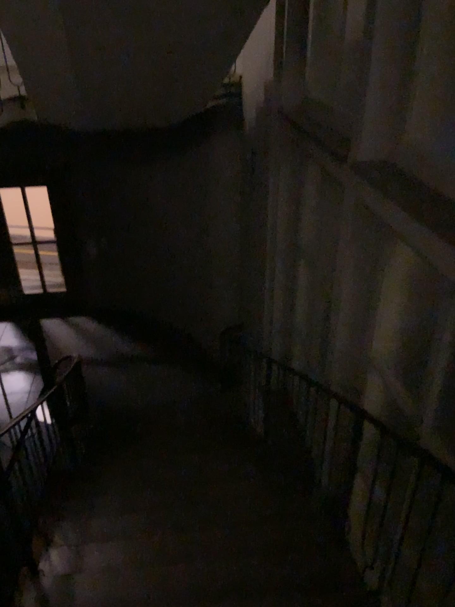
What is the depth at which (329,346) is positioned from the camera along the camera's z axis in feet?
12.7

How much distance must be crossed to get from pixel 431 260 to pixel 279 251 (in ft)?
8.83

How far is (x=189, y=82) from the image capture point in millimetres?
3727

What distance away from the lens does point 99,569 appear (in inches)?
102

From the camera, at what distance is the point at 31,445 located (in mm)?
2684

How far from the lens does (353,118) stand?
108 inches

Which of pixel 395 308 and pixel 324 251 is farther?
pixel 324 251

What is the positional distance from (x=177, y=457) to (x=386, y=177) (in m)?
2.83

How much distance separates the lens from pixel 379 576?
223 centimetres

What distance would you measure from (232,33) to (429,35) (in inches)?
51.5

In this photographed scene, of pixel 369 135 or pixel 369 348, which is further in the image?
pixel 369 348

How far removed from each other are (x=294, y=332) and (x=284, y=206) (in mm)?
1117

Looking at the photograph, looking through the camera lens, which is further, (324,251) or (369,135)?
(324,251)

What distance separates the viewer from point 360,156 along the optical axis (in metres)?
2.60

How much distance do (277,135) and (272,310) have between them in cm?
164

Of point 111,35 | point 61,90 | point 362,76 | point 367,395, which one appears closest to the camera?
point 362,76

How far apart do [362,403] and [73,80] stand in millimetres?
2859

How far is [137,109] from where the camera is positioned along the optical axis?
413 centimetres

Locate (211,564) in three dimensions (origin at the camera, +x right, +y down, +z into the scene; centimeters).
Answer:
(-8, 136, 258)

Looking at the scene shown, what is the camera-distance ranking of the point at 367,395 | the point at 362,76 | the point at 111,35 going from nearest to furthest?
the point at 362,76
the point at 111,35
the point at 367,395

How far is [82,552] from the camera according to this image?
277 centimetres

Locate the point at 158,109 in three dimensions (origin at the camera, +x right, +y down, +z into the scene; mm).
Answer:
(-559, -1550, 4188)

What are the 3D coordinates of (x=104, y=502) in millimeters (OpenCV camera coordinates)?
(-825, 1388, 3422)
